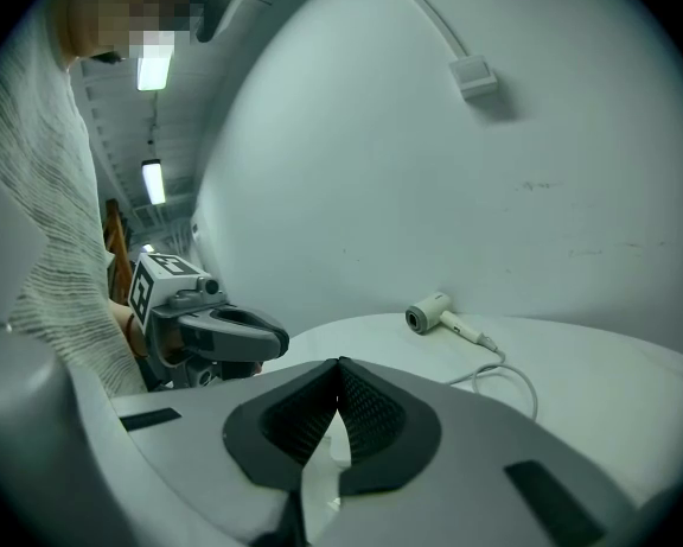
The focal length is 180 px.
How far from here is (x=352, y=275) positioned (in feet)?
2.16

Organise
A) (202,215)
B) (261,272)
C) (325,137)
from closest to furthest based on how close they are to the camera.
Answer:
(325,137) < (261,272) < (202,215)

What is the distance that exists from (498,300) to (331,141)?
68.2 centimetres

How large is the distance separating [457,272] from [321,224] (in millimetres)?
491

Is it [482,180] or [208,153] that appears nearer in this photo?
[482,180]

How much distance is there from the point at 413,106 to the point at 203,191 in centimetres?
242.6

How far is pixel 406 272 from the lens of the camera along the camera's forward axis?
51.6 centimetres

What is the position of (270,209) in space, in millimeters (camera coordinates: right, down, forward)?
(-374, -337, 877)

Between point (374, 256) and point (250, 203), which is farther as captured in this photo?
point (250, 203)

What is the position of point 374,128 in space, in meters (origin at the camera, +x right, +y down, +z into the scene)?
(0.092, -0.404, 0.411)

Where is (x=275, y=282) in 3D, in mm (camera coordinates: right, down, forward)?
(-421, 63, 1109)

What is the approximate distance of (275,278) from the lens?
1090mm

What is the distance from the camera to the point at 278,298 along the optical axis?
1.16 m

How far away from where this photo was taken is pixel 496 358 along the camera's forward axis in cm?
27.1

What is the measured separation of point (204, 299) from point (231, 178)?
134.5 centimetres

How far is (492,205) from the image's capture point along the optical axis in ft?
1.02

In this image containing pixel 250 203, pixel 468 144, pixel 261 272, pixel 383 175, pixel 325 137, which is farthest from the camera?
pixel 261 272

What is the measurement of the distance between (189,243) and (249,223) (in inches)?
146.64

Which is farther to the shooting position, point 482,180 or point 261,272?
point 261,272

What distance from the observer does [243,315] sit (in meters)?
0.20

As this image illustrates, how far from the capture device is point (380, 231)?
52.9 centimetres

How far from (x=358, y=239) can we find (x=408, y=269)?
0.19 m

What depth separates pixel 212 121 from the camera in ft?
3.64
